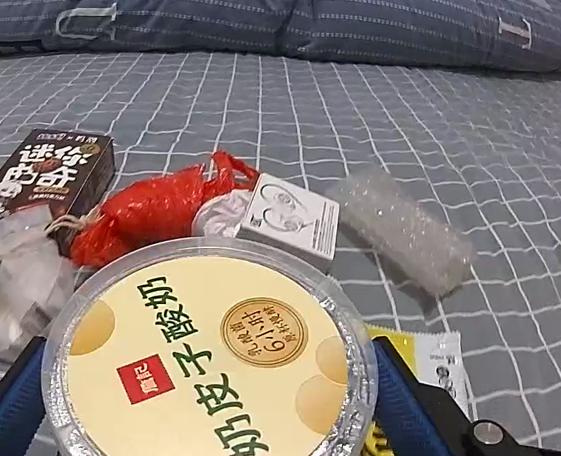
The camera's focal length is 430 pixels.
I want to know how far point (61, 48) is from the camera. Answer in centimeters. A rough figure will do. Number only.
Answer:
81
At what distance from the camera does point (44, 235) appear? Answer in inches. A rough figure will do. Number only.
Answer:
11
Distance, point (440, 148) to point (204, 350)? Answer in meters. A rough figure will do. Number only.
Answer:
0.52
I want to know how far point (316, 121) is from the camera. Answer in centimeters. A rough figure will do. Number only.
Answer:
59
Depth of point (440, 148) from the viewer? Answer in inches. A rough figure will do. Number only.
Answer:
22
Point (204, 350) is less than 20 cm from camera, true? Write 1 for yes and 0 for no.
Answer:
1
